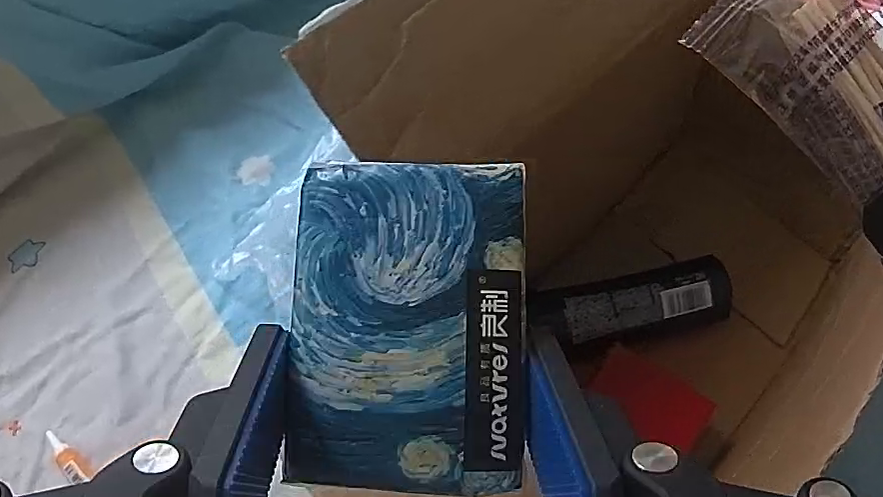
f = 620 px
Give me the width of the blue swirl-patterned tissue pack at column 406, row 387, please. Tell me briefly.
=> About 4.3 centimeters, judging by the image.
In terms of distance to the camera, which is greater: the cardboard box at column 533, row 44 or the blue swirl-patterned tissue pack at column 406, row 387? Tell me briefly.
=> Farther: the cardboard box
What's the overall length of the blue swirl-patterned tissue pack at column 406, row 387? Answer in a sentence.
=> My estimate is 6.2 centimeters.
